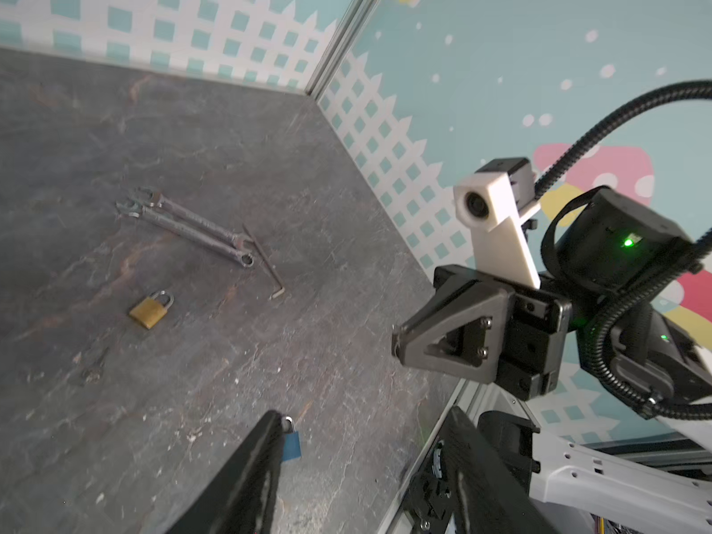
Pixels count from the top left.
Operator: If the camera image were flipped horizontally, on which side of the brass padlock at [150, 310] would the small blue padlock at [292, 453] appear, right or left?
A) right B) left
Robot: B
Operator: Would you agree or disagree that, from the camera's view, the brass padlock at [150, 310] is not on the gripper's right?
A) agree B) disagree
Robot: A
